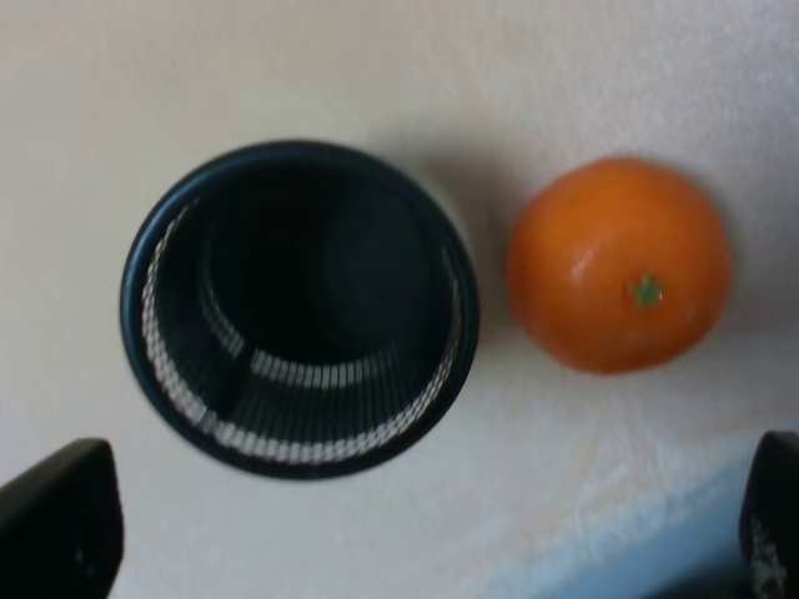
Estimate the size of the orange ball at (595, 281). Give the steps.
Real span ≈ 7.1 cm
Edges: (525, 329), (711, 205)
Span in pixels = sqrt((711 - 525)^2 + (329 - 205)^2) = 224 px
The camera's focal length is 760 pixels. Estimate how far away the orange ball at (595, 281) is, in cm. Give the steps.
Depth = focal length * real span / span in pixels = 760 * 7.1 / 224 = 24.1 cm
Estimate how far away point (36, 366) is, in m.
0.276
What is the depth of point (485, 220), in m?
0.280
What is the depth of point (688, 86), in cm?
27.6
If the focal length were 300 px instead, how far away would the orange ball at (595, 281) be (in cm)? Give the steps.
Depth = focal length * real span / span in pixels = 300 * 7.1 / 224 = 9.5 cm
